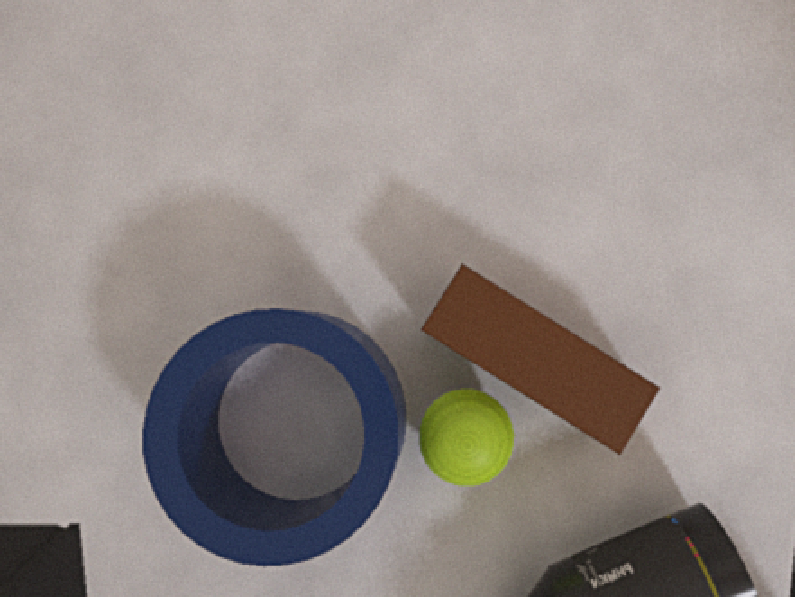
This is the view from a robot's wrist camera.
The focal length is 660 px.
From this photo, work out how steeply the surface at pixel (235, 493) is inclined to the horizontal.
90°.
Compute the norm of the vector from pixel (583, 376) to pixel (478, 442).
5.2 cm.
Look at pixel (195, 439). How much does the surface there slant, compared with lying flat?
90°.
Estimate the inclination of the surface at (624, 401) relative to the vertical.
90°.
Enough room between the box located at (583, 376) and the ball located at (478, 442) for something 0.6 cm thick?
Yep.
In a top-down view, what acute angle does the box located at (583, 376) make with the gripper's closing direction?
32°.
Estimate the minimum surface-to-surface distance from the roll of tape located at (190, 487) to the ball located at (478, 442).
0.7 cm.
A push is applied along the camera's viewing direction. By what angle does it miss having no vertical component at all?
85°.
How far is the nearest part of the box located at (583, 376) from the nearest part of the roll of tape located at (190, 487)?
2.2 cm.
